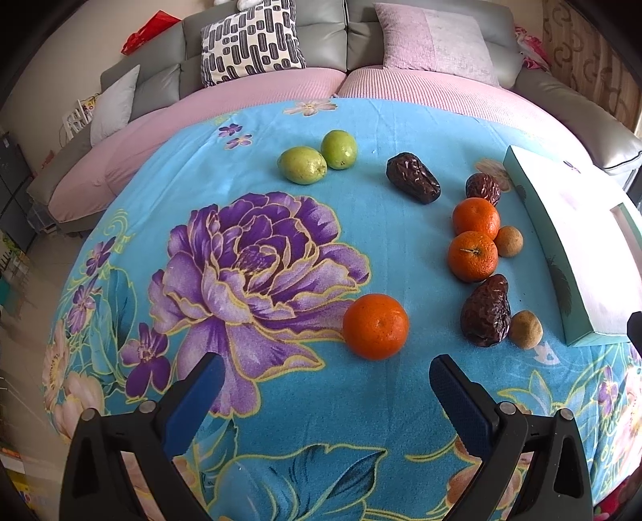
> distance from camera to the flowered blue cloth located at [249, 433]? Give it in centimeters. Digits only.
11
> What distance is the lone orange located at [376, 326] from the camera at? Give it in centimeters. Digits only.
12
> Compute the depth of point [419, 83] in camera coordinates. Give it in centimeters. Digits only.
41
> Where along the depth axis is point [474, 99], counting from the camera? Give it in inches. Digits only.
14
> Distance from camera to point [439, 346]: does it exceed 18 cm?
no
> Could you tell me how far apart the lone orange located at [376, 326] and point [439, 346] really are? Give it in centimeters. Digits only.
5
